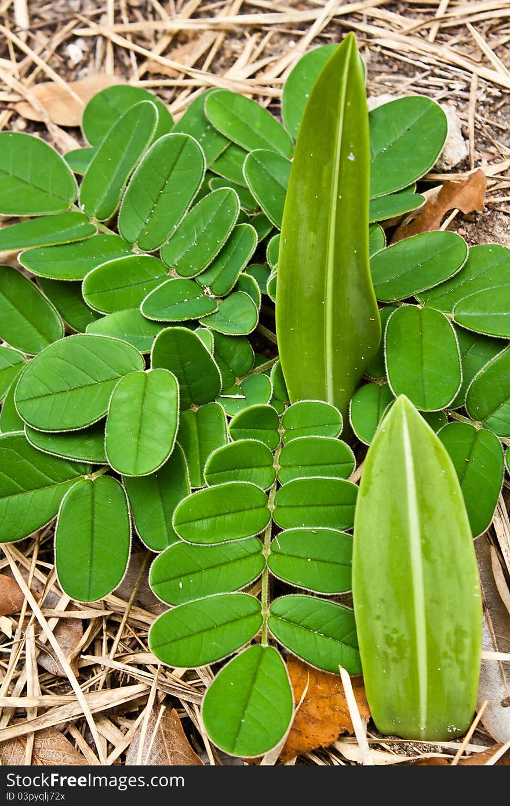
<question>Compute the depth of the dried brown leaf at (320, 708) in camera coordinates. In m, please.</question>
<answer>0.314 m.</answer>
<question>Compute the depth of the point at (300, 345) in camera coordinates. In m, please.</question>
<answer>0.331 m.</answer>
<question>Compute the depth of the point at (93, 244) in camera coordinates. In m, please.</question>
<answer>0.368 m.</answer>
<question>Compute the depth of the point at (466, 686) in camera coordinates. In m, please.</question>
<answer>0.288 m.</answer>
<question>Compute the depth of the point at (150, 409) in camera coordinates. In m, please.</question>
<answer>0.313 m.</answer>
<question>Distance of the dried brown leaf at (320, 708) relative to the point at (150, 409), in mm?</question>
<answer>122 mm.</answer>
